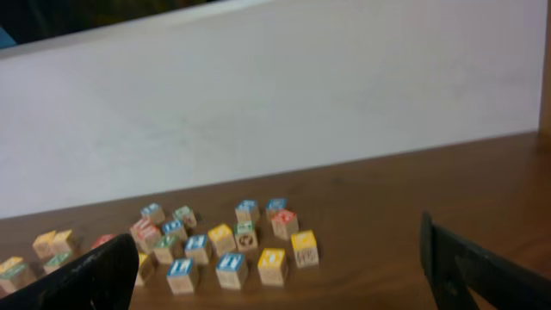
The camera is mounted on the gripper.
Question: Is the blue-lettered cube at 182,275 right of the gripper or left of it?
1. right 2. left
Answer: 2

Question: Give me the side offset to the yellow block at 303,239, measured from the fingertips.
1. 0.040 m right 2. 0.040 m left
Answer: 1

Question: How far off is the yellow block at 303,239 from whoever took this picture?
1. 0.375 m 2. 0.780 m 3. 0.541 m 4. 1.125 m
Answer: 1

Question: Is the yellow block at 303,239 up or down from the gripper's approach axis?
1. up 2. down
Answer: 2

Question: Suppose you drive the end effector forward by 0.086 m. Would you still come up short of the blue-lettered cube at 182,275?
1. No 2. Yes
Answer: 2

